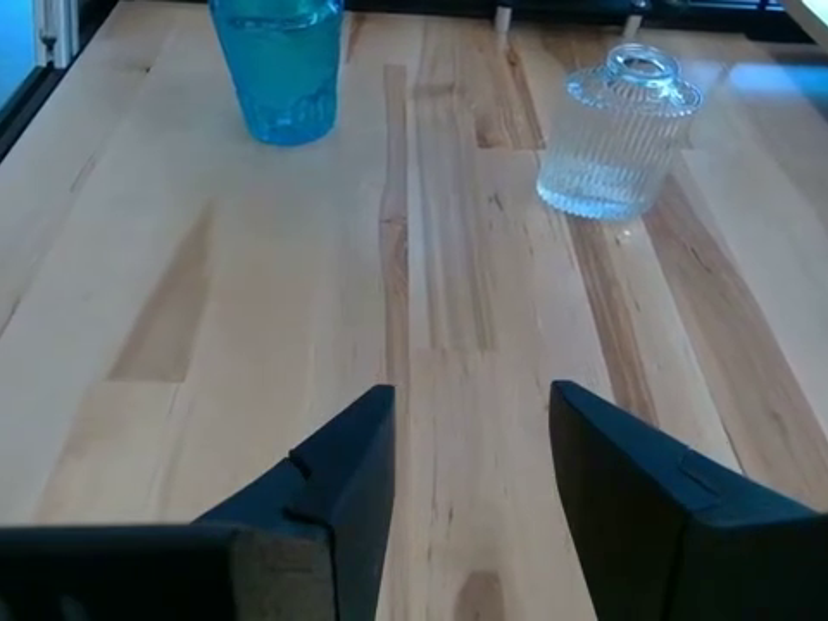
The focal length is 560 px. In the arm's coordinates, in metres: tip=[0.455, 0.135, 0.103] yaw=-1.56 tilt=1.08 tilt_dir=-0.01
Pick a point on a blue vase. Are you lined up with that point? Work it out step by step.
Blue vase: at (278, 33)
Where the gripper would land if it went straight down: (439, 575)
Offset right in the picture ~ -0.082 m
Offset up in the picture ~ 0.237 m
Picture right, in the arm's axes = (cos(yaw), sin(yaw)) = (cos(-1.56), sin(-1.56)) = (0.011, -1.000)
Picture up, in the arm's axes = (-sin(yaw), cos(yaw)) = (1.000, 0.011)
Move = offset right * picture right + offset up * picture up = -0.082 * (0.011, -1.000) + 0.237 * (1.000, 0.011) = (0.236, 0.085) m
New position = tip + move = (0.455, 0.135) + (0.236, 0.085) = (0.691, 0.220) m
Distance to move = sqrt(0.236**2 + 0.085**2) = 0.251 m
Lined up (within 0.02 m)? 0.251 >= 0.02, so no
